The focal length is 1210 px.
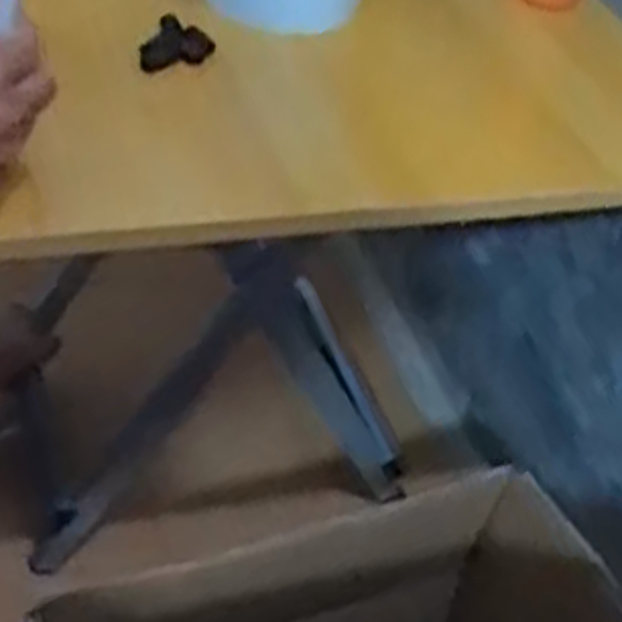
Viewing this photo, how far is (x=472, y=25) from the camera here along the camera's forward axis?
3.393ft

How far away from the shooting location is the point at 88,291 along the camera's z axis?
48.19 inches

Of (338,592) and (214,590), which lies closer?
(214,590)

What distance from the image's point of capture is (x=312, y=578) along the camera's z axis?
0.851m

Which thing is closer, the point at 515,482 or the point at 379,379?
the point at 515,482

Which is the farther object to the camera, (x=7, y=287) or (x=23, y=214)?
(x=7, y=287)

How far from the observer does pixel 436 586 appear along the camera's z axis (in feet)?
3.069

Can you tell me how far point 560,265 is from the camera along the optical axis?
1144mm

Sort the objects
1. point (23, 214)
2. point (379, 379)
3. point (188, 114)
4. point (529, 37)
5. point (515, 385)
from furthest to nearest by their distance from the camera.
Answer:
point (379, 379) → point (515, 385) → point (529, 37) → point (188, 114) → point (23, 214)

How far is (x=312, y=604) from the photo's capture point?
0.885m

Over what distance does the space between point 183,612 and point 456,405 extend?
2.033 feet

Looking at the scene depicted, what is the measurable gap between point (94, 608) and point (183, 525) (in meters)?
0.421

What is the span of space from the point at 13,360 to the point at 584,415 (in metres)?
0.550

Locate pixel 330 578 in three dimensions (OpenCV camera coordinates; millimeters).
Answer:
(14, 191, 858)

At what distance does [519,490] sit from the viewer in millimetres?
866

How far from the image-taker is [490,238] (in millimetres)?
1274

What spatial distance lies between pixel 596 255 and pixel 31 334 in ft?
1.823

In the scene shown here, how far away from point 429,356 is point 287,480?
0.217 meters

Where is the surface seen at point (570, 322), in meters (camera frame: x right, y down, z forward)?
(0.248, 0.011, 1.159)

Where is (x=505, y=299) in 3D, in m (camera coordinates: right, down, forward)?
(0.193, -0.011, 1.209)

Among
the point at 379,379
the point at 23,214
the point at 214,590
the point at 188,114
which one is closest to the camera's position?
the point at 23,214

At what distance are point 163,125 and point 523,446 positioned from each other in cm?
56.0

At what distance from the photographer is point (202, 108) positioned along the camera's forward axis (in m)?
0.888
